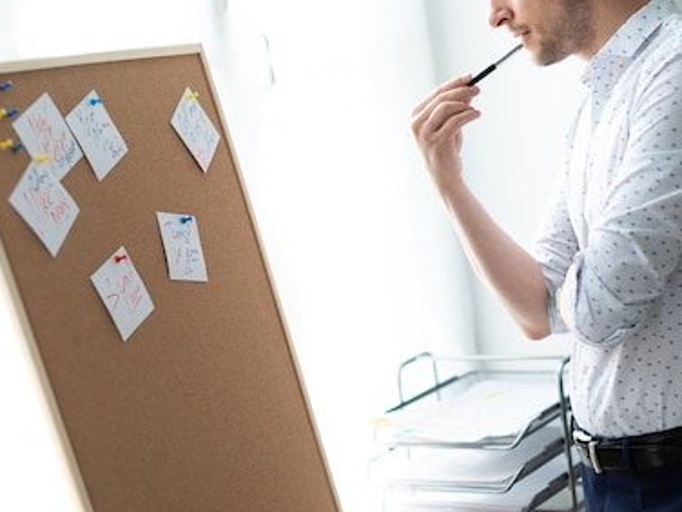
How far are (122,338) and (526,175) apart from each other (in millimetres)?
1403

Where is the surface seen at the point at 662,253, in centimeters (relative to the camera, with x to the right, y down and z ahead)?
(42, 0, 173)

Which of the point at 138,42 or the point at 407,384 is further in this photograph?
the point at 407,384

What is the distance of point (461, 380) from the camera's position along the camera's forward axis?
9.19ft

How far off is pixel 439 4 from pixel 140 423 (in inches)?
60.2

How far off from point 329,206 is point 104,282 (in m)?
0.93

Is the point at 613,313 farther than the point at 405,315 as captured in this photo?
No

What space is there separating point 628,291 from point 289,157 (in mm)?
930

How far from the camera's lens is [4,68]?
167 centimetres

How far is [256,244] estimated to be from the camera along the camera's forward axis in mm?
2047

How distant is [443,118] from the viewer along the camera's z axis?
2015mm

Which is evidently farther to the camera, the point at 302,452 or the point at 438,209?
the point at 438,209

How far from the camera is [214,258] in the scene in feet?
6.38

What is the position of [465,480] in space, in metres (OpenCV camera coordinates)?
(0.21, 0.39, 2.28)

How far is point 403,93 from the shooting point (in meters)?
2.84

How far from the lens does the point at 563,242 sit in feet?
6.97

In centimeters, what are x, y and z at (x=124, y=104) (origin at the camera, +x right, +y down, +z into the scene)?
(-30, -21, 184)

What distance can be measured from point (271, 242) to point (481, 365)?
0.74 meters

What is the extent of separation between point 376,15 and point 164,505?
1.35 m

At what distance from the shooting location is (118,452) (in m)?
1.71

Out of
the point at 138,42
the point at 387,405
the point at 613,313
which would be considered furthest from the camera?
the point at 387,405

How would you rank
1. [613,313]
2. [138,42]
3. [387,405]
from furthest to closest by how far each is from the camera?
[387,405]
[138,42]
[613,313]

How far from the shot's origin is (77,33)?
2060mm
